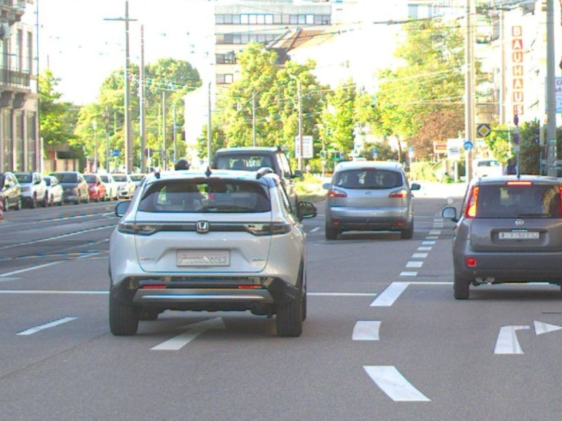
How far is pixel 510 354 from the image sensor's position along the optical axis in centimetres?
2009

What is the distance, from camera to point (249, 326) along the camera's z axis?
76.5 ft

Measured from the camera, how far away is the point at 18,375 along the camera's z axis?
17.9m

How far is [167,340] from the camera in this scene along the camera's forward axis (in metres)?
21.2

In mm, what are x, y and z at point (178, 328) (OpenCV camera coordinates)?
(-949, 1093, 23012)

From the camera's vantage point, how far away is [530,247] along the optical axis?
29220 millimetres

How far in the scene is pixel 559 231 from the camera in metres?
29.1

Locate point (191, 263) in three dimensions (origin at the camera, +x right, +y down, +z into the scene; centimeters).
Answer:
(-78, 46, 2162)

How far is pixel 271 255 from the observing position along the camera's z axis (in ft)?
71.2

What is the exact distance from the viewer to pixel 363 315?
25.5 metres

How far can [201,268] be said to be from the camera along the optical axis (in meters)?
21.6
